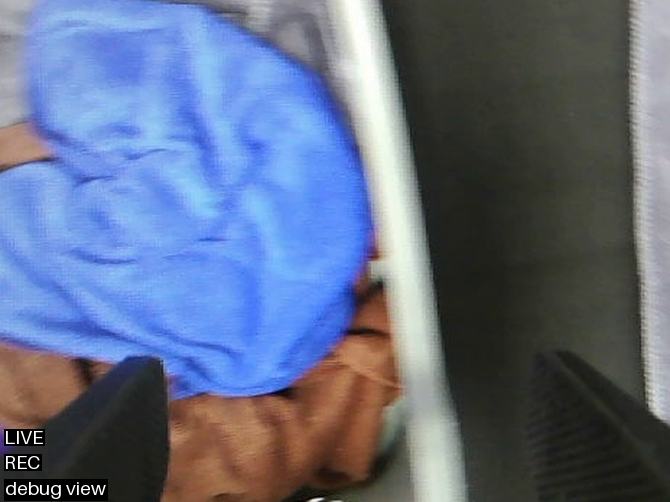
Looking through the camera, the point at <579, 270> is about 38.0 cm away.
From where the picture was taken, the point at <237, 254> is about 34.0 cm away.
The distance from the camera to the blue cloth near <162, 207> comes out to 32.8 cm.
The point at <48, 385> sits 35.0 cm from the camera.
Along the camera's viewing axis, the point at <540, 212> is 38.2 cm out.
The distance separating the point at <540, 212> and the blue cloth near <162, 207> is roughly 19.7 cm.
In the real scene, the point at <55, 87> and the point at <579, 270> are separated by 27.8 cm, point to point.
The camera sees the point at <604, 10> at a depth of 37.5 cm.
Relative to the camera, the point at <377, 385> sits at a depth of 35.1 cm.
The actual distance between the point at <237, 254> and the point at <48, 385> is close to 11.1 cm.
